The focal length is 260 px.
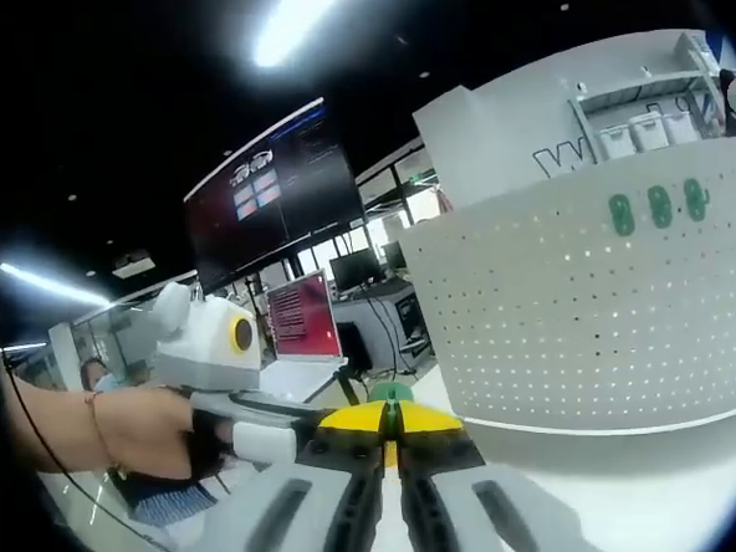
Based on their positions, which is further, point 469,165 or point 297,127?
point 469,165

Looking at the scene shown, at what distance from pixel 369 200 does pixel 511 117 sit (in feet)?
9.863

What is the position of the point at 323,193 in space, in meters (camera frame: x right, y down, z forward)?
(-0.102, -0.188, 0.576)

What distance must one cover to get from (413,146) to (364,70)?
185.8cm

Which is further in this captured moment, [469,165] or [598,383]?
[469,165]

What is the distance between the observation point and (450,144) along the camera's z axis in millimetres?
2539

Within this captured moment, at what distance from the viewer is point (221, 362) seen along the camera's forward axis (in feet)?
0.461

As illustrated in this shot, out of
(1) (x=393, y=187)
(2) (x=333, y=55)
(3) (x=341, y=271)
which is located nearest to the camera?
(2) (x=333, y=55)

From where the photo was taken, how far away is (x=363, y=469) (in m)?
0.057

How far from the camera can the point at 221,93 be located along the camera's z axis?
4.925ft

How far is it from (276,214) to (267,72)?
177.4 centimetres

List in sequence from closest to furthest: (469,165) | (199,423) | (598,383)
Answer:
(199,423) < (598,383) < (469,165)

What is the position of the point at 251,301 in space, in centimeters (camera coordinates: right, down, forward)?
(-196.1, 42.2, 412.2)

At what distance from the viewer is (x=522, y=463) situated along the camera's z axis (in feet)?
0.866

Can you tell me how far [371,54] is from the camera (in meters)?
1.635

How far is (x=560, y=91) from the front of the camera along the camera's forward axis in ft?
5.171

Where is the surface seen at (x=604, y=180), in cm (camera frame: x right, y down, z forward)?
(23.9, -10.0, 17.4)

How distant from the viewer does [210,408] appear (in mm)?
111

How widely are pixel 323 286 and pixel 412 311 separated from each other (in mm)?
1957

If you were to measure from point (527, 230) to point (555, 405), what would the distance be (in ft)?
0.858

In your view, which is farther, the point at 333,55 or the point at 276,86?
the point at 276,86

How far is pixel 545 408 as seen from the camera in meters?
0.293

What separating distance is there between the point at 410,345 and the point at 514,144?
229.4 cm
